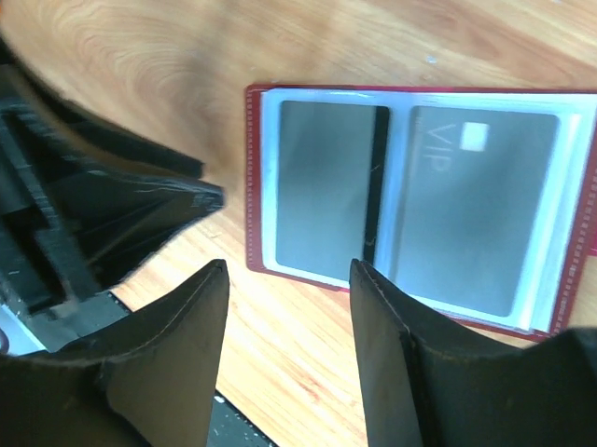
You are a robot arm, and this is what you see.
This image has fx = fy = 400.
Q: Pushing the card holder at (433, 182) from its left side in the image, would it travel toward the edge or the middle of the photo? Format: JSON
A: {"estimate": "the edge"}
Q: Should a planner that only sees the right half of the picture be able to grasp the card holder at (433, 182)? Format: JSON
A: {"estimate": "yes"}
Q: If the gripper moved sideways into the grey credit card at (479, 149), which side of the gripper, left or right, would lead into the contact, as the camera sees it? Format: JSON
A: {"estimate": "right"}
